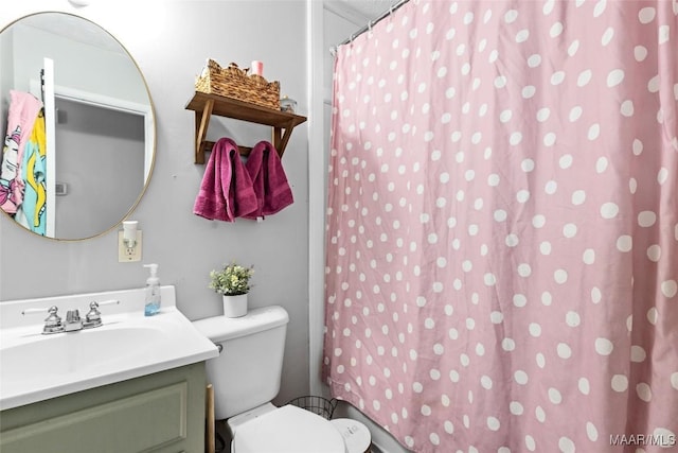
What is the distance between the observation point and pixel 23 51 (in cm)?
102

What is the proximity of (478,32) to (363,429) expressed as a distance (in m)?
1.55

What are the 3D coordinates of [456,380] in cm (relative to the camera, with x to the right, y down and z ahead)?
(38, 50, 106)

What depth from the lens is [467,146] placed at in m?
1.03

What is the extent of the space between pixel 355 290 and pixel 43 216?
1165mm

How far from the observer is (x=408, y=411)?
119cm

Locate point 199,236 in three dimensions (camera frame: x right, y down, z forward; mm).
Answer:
(-572, 39, 1330)

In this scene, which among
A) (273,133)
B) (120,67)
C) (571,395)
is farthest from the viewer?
(273,133)

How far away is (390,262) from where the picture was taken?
1.32 metres

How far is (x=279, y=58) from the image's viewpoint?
5.06 ft

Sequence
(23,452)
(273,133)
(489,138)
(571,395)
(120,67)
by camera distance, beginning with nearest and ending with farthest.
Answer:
(23,452), (571,395), (489,138), (120,67), (273,133)

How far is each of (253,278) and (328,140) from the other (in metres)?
0.78

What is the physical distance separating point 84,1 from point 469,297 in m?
1.61

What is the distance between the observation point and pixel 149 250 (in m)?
1.22

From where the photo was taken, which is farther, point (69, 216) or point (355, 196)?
point (355, 196)

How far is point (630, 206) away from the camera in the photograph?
700 millimetres

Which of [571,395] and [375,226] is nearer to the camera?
[571,395]

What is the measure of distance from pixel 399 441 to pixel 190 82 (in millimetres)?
1639

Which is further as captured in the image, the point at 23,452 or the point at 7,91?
the point at 7,91

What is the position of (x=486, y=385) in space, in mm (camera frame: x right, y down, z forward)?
(438, 471, 959)

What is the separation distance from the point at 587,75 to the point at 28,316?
5.58 feet

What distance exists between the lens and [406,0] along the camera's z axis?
1.25 metres

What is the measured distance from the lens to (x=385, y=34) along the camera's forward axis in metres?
1.34
